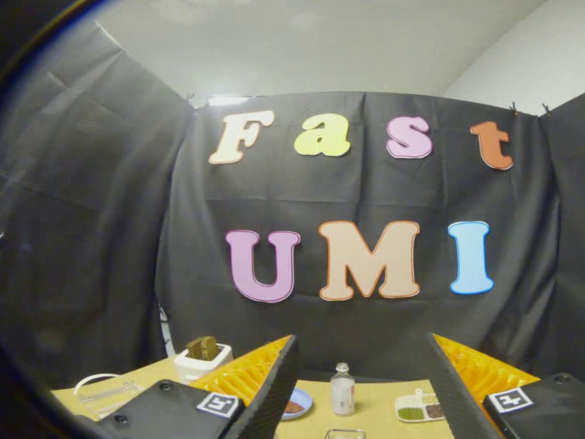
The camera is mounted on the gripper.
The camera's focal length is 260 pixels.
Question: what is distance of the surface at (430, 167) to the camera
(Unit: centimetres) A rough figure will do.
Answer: About 91 centimetres

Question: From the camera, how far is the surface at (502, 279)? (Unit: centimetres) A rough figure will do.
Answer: About 69 centimetres

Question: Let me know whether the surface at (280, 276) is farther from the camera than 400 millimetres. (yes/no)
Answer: Yes

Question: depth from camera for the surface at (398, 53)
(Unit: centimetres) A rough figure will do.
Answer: About 197 centimetres

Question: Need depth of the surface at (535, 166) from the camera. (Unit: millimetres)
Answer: About 759 millimetres

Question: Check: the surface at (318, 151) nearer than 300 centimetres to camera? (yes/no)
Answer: Yes

